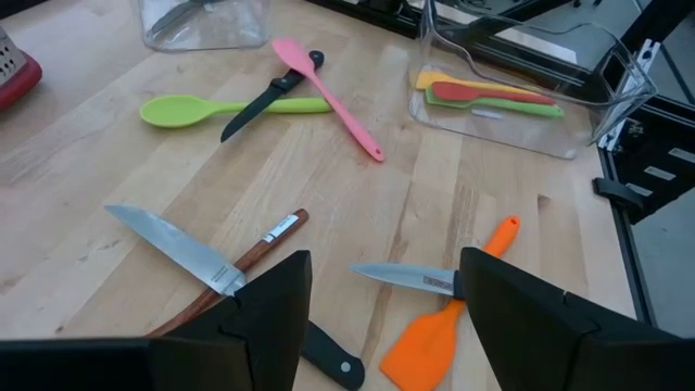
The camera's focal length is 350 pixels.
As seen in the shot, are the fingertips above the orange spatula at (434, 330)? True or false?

True.

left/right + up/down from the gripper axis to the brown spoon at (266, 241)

In the tool frame, pointing the fingers straight at the brown spoon at (266, 241) calls for a shift of 7.6 cm to the left and 7.0 cm down.

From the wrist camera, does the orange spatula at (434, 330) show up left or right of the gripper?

Right, no doubt.

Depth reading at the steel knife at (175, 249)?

It's 24.7 cm away.

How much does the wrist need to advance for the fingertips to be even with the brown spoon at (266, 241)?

The brown spoon at (266, 241) is 15.1 cm ahead.

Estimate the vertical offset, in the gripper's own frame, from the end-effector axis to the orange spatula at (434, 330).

Looks like 12.6 cm down.

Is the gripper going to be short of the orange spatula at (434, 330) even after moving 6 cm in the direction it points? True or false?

true

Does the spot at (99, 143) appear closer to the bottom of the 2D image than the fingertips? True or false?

False.

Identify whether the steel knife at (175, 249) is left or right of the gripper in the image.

Hmm, left.

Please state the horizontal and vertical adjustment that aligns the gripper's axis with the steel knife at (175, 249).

It's 13.4 cm to the left and 6.2 cm down.

